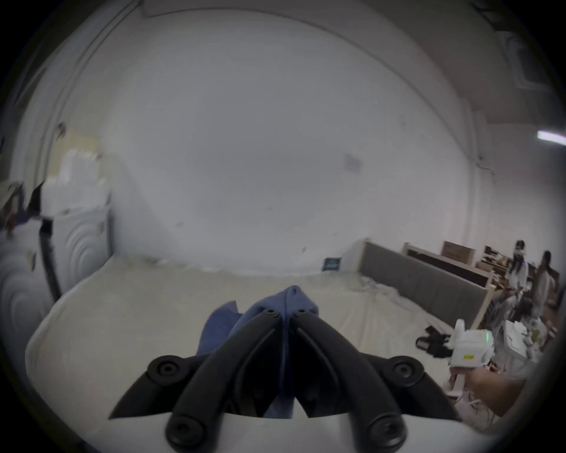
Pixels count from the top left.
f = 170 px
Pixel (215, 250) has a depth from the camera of 45 inches.
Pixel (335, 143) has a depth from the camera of 50 inches.
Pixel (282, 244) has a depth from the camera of 51 inches.
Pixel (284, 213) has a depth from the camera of 49 inches.
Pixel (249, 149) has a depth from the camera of 43 inches.
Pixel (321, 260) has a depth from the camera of 55 inches.
